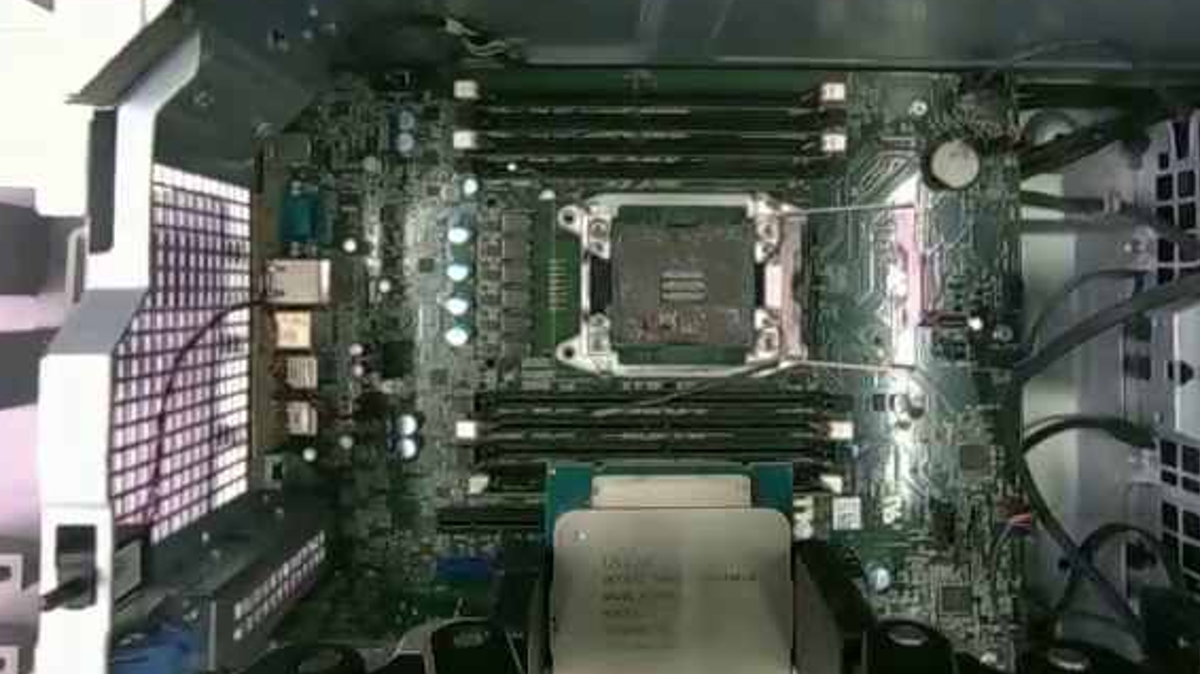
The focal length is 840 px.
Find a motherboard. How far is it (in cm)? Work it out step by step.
Position in the image: (554, 263)
Edge pixels: (261, 352), (1003, 368)
Apparent span = sqrt((1003 - 261)^2 + (368 - 352)^2) = 742 px
Physical span ≈ 30.0 cm
Distance = focal length * physical span / apparent span = 840 * 30.0 / 742 = 34.0 cm
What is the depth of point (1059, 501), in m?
0.363
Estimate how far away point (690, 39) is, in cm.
31.8
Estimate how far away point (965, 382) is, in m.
0.352
